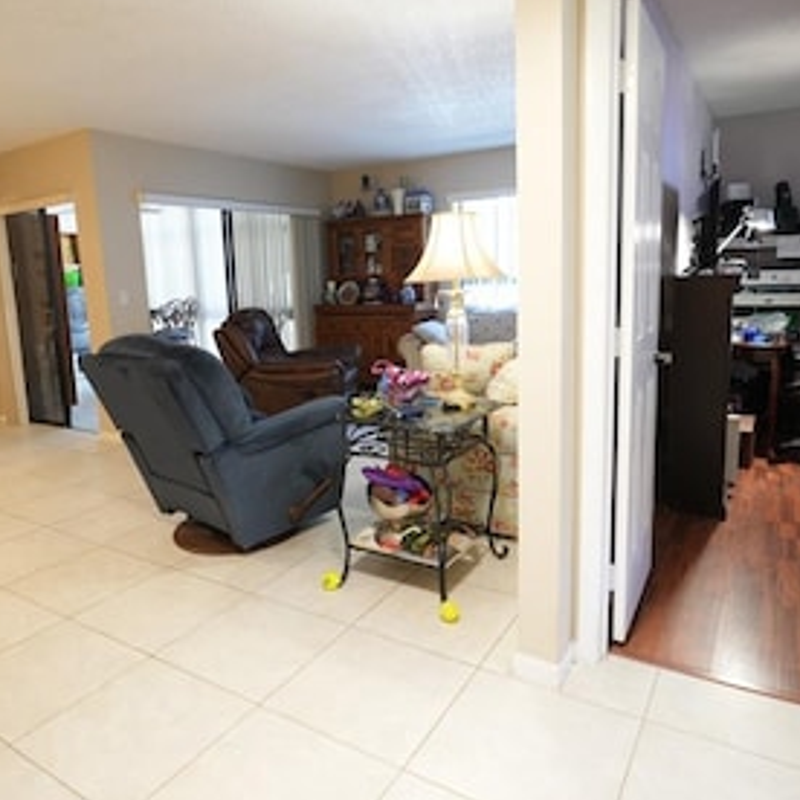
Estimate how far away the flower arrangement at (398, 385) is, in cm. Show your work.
Endpoints: (375, 384), (428, 384)
Actual size ≈ 21.9 cm
Apparent size = 428 - 375 = 53 px
Focal length ≈ 640 px
Distance from the camera = focal length · actual size / apparent size = 640 · 21.9 / 53 = 264.5 cm
